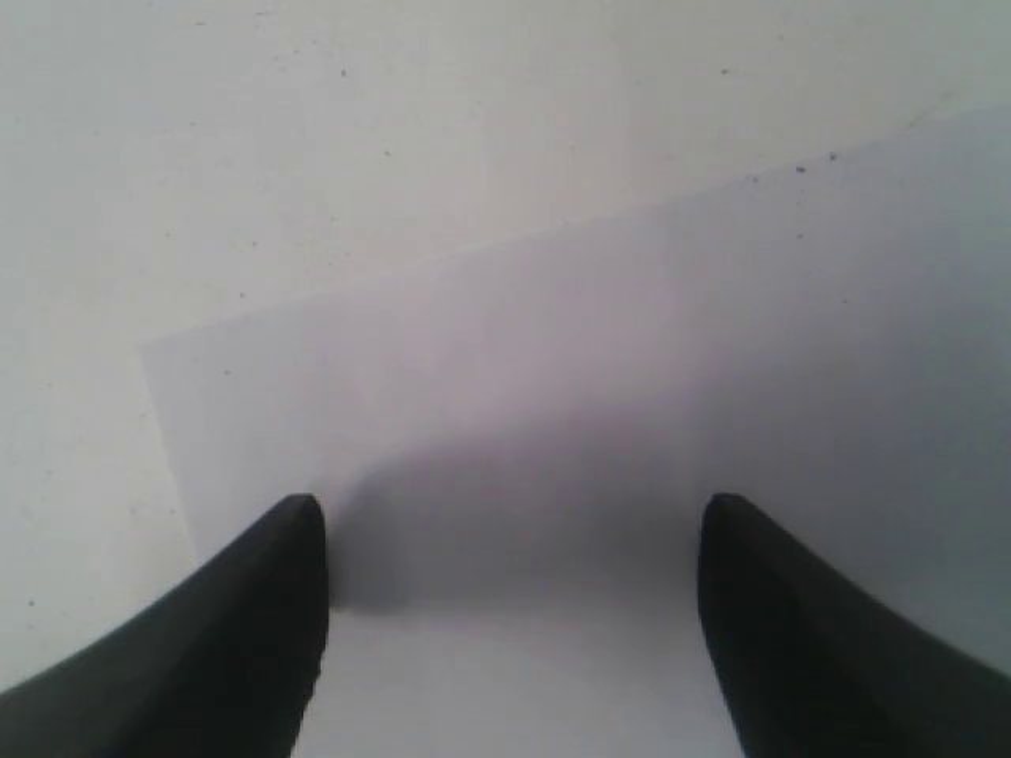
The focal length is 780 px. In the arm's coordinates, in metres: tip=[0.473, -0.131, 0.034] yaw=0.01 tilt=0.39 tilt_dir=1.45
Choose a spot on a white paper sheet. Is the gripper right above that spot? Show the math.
White paper sheet: at (514, 419)
Where the gripper would land: (509, 537)
Offset right in the picture ≈ 0.001 m
Offset up in the picture ≈ 0.019 m
Picture right, in the arm's axes = (cos(yaw), sin(yaw)) = (cos(0.01), sin(0.01)) = (1.000, 0.010)
Picture up, in the arm's axes = (-sin(yaw), cos(yaw)) = (-0.010, 1.000)
Move = offset right * picture right + offset up * picture up = 0.001 * (1.000, 0.010) + 0.019 * (-0.010, 1.000) = (0.001, 0.019) m
New position = tip + move = (0.473, -0.131) + (0.001, 0.019) = (0.474, -0.112) m
Distance to move = sqrt(0.001^2 + 0.019^2) = 0.019 m
Lined up (within 0.02 m)? 0.019 < 0.02, so yes
